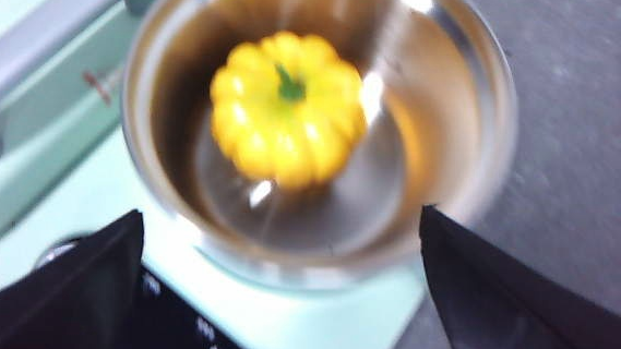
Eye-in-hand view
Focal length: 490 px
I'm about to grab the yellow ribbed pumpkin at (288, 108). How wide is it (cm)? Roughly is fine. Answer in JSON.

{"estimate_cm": 7}

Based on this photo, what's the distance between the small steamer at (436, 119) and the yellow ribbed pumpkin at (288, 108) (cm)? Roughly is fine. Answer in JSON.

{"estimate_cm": 7}

